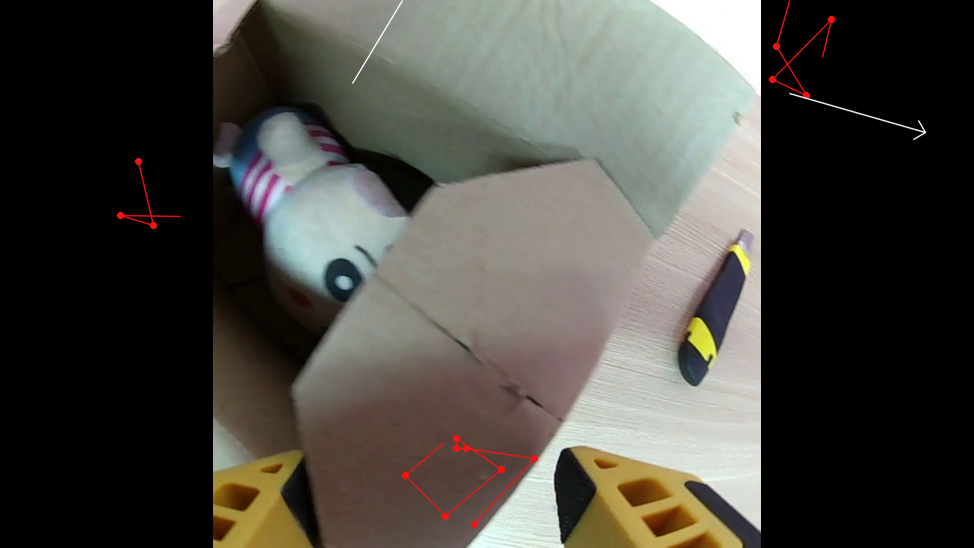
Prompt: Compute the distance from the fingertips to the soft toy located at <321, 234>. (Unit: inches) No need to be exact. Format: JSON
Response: {"value_in": 4}

